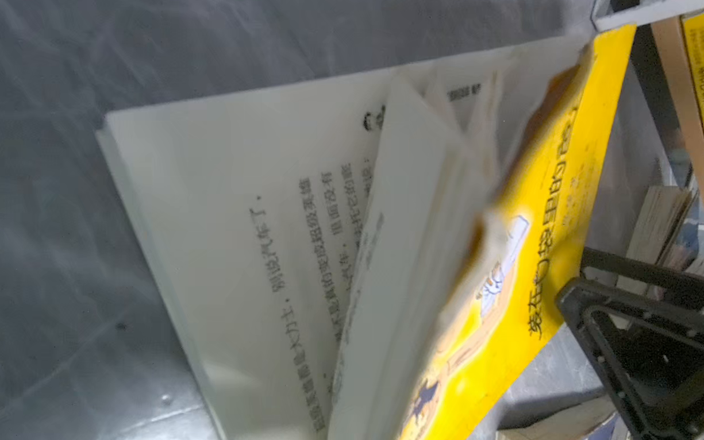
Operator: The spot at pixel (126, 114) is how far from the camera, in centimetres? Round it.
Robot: approximately 9 centimetres
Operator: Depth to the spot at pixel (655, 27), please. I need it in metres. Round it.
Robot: approximately 0.22 metres
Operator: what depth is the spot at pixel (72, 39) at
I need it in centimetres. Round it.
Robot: approximately 9 centimetres
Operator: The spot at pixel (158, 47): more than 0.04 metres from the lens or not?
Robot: yes
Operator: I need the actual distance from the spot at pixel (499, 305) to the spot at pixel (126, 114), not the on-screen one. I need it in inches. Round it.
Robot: approximately 5 inches
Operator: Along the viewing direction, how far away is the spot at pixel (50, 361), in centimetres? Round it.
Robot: approximately 9 centimetres
